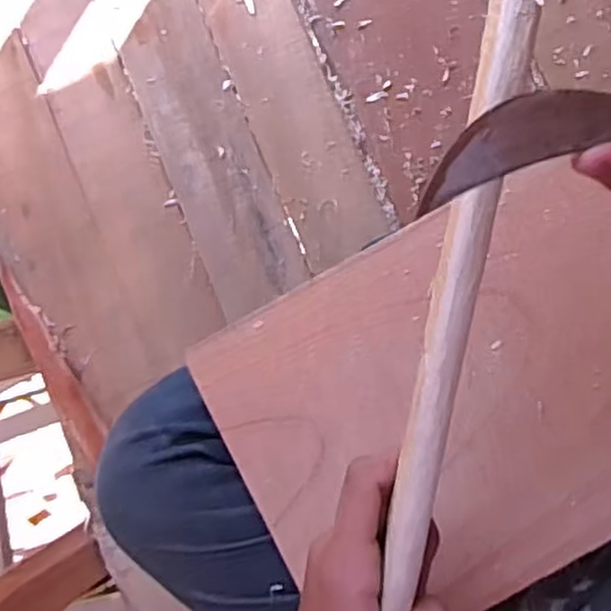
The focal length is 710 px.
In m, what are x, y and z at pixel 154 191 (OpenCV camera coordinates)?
(-0.143, -0.115, 0.702)

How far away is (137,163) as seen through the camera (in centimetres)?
70.3

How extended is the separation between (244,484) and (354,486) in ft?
0.390

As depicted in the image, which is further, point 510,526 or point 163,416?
point 163,416

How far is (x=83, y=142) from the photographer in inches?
28.14

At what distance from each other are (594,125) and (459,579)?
0.907 feet

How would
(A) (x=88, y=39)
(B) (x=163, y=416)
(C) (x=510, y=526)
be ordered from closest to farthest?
(C) (x=510, y=526) < (B) (x=163, y=416) < (A) (x=88, y=39)

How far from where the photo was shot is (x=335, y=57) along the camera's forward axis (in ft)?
2.129

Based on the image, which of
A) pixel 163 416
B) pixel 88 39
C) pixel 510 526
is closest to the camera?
pixel 510 526

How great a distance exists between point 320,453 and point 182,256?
1.068 ft

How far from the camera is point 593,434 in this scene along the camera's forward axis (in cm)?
39.8

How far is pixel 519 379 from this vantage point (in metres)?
0.405

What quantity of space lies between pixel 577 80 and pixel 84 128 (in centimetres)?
47.5

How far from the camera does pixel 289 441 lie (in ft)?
1.427

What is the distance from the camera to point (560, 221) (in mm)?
397

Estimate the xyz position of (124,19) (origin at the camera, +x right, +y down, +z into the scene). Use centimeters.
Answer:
(-17.7, -28.6, 69.3)

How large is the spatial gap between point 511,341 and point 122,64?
494 millimetres

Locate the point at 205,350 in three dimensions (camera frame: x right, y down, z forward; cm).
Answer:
(-5.7, 2.3, 44.2)

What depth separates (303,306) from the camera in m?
0.429

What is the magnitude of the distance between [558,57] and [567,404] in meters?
0.347

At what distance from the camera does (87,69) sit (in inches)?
28.05
